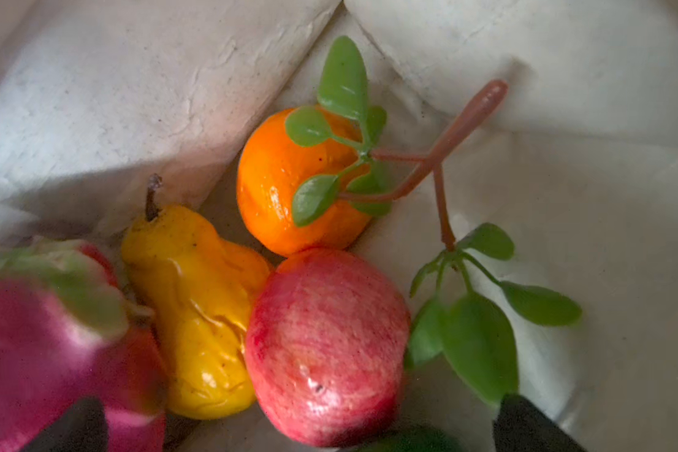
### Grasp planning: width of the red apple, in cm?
5.2 cm or so.

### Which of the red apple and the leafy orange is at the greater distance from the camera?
That would be the leafy orange.

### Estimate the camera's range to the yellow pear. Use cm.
15.2 cm from the camera.

